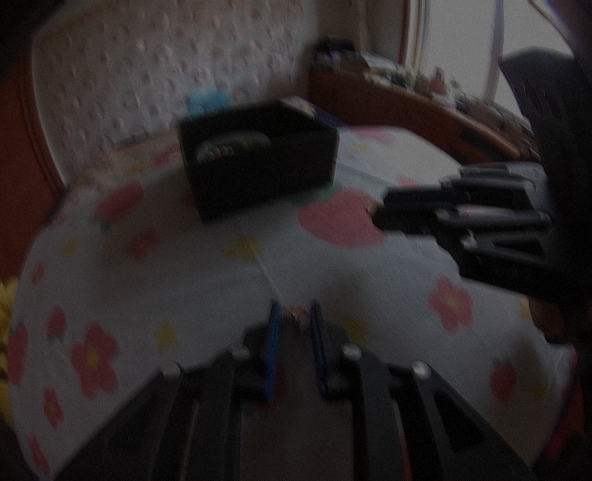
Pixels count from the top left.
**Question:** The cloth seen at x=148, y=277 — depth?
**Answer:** 14.2 centimetres

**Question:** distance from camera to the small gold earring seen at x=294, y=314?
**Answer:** 12.6 centimetres

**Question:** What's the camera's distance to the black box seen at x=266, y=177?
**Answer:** 17.3 centimetres

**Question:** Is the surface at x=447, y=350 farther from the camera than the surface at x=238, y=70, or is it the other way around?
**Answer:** the surface at x=238, y=70

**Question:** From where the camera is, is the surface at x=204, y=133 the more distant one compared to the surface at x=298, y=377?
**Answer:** yes

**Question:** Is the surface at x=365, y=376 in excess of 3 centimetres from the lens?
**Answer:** yes

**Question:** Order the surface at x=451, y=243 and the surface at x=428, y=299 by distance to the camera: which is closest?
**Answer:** the surface at x=451, y=243

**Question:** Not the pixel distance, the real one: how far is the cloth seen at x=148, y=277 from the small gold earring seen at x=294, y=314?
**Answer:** 11.1 centimetres

